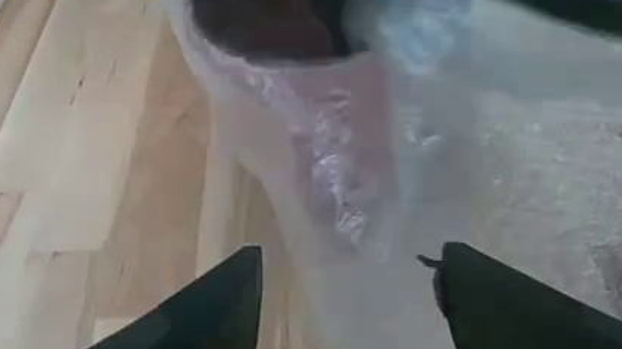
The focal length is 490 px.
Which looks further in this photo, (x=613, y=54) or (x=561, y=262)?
(x=613, y=54)

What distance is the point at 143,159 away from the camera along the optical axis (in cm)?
27.0

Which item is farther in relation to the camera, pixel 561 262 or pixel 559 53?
pixel 559 53

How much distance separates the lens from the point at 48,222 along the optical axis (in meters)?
0.25

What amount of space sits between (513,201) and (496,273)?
0.16m

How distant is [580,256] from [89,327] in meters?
0.22

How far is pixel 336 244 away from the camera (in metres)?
0.23

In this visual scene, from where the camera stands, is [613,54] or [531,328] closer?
[531,328]

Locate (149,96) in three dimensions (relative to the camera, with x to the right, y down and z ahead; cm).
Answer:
(-10.0, -4.8, 29.8)

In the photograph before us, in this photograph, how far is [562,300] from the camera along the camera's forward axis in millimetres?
77

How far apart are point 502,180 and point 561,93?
69 mm

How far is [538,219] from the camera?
0.741ft

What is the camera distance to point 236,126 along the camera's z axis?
0.28 meters

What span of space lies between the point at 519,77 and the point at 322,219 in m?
0.14

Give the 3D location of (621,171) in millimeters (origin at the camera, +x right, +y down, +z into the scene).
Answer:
(150, -2, 236)

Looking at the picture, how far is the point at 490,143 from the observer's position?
252mm

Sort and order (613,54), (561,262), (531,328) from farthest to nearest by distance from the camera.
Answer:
(613,54)
(561,262)
(531,328)

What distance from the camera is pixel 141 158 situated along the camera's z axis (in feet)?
0.89

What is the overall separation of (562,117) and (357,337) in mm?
160

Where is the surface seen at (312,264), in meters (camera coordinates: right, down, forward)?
(0.001, 0.041, 0.223)

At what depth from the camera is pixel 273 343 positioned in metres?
0.20

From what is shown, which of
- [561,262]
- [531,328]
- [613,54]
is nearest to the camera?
[531,328]

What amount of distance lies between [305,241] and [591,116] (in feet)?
0.54
